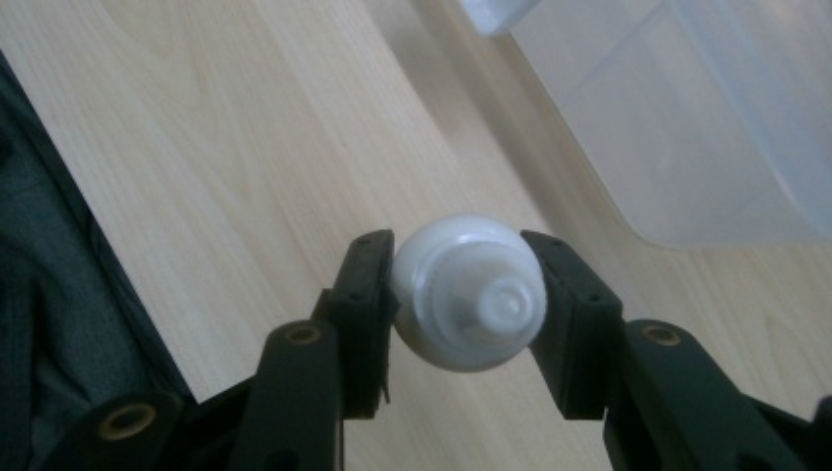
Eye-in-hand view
[request] What's the length of the vector from the pale wooden tabletop at pixel (x=244, y=148) to the small white rounded plastic bottle at pixel (x=469, y=293)?
(1) 7 cm
(2) 23 cm
(3) 16 cm
(4) 11 cm
[reply] (3) 16 cm
[request] Let me know whether the small white rounded plastic bottle at pixel (x=469, y=293) exceeds 1.6 cm in width.
(1) Yes
(2) No
[reply] (1) Yes
[request] Camera-wise, the pale wooden tabletop at pixel (x=244, y=148) or the small white rounded plastic bottle at pixel (x=469, y=293), which is closer?
(1) the pale wooden tabletop
(2) the small white rounded plastic bottle
[reply] (2) the small white rounded plastic bottle
